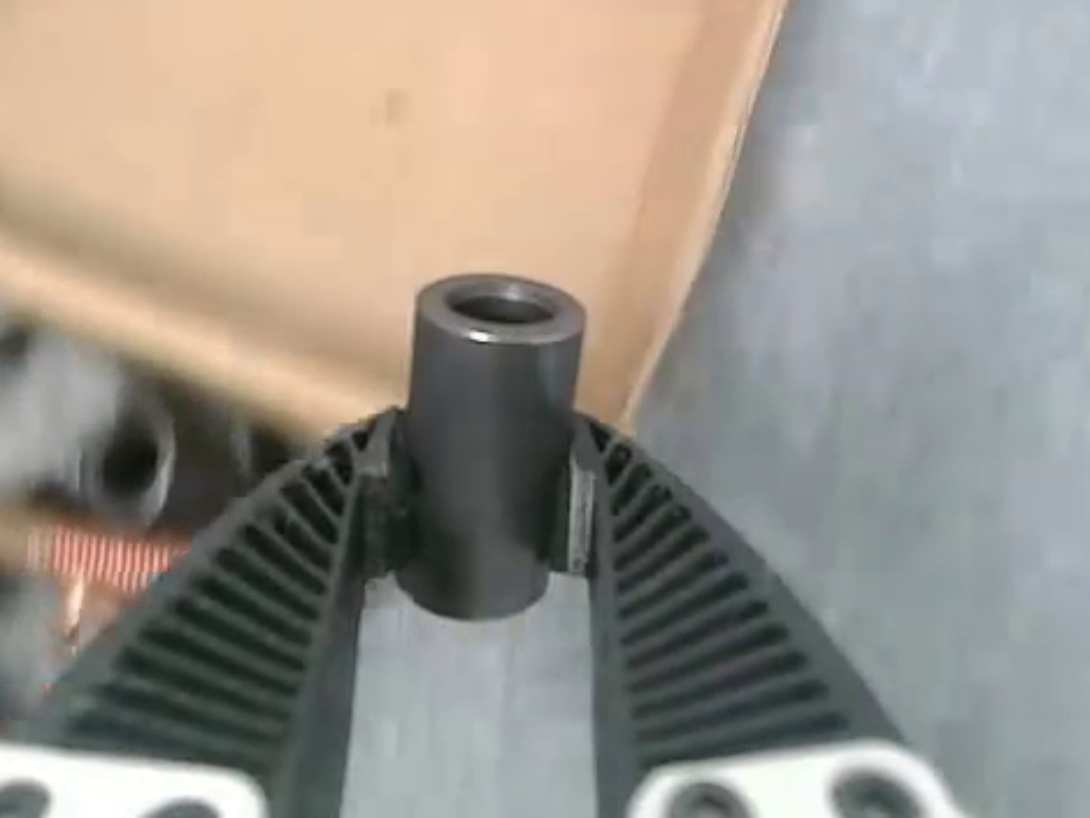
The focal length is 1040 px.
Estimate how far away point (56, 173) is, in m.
0.213
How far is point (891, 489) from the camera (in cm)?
22.4
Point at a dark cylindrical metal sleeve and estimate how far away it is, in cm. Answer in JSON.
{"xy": [496, 342], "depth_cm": 10.6}
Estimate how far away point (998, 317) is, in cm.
24.5
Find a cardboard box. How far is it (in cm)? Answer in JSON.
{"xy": [403, 40], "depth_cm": 23.8}
